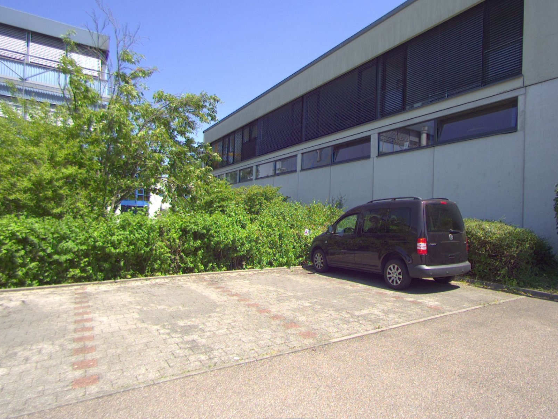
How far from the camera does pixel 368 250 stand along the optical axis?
24.6 feet

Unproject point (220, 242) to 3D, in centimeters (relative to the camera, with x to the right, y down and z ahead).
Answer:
(-145, 79, 873)

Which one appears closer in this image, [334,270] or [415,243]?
[415,243]

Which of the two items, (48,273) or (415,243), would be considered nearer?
(415,243)

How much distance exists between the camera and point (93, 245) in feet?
24.7

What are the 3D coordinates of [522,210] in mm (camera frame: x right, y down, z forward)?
(6721, 12, 9110)

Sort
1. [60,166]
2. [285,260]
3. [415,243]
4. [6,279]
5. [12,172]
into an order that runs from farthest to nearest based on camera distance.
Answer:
[285,260], [60,166], [12,172], [6,279], [415,243]

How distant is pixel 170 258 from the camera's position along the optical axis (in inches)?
345

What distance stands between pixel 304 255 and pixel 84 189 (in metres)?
5.98

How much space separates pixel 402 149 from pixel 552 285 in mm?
7333

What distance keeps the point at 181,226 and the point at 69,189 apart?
323 centimetres

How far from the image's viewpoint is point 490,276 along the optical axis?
7367 mm

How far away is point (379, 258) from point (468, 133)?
6.08m

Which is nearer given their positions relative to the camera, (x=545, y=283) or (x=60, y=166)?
(x=545, y=283)

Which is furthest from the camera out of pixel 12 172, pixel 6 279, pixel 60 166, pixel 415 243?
pixel 60 166

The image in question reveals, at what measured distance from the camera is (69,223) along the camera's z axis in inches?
295

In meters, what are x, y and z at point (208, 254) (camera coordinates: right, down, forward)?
(-1.79, 1.11, 8.91)

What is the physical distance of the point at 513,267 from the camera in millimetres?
7183

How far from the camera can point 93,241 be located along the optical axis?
7.34m

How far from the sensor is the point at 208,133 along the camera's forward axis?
32873 millimetres

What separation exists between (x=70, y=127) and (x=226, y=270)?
506 centimetres

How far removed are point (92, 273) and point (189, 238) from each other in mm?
2136

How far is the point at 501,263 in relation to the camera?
726cm
